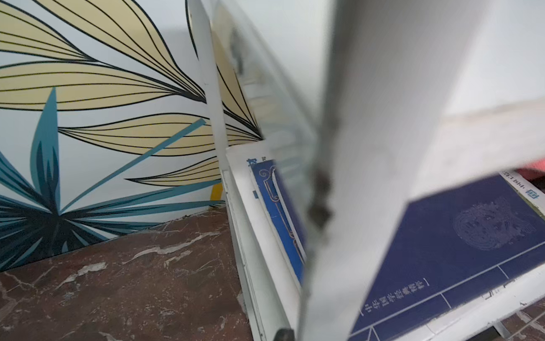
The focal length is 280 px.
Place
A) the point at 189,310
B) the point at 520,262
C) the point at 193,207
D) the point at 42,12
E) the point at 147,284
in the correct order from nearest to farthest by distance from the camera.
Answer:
1. the point at 520,262
2. the point at 42,12
3. the point at 189,310
4. the point at 147,284
5. the point at 193,207

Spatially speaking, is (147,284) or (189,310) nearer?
(189,310)

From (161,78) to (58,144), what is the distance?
0.137 m

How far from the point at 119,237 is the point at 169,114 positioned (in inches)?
7.73

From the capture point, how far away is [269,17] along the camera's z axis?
6.4 cm

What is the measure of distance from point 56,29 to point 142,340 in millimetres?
319

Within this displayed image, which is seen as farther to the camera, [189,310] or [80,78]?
[189,310]

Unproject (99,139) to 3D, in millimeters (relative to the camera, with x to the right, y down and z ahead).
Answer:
(-208, -34, 375)

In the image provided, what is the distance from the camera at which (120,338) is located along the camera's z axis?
0.346 metres

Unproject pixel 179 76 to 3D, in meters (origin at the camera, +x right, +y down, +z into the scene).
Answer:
(-0.111, -0.107, 0.365)

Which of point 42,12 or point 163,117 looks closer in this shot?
point 42,12

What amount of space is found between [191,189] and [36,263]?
0.706ft

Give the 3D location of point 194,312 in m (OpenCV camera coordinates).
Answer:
(-0.095, 0.167, 0.363)

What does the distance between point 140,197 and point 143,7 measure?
24.0cm

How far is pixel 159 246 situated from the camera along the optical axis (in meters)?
0.433

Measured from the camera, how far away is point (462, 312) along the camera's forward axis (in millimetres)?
146

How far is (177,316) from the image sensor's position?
36.0cm

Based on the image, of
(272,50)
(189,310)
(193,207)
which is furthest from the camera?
(193,207)

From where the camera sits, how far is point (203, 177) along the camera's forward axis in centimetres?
46.3

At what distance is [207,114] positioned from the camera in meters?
0.404

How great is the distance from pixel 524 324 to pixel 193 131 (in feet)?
1.682

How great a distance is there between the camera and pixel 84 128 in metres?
0.362

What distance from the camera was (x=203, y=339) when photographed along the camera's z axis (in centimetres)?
34.0
